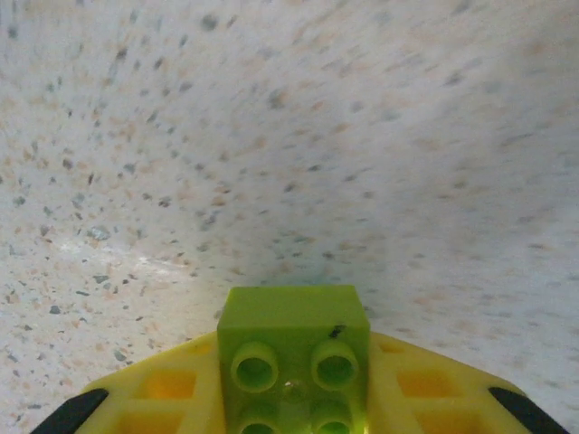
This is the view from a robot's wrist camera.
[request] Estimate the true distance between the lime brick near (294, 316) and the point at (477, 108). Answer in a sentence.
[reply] They're about 2.8 inches apart.
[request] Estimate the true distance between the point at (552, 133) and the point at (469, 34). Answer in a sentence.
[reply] They're about 1.4 inches apart.
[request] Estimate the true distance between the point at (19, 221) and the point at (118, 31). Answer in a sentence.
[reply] They're about 2.3 inches apart.
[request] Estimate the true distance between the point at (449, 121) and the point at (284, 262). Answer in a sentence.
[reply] They're about 2.3 inches apart.
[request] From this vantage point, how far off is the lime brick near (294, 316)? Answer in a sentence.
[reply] I'd say 3.1 inches.
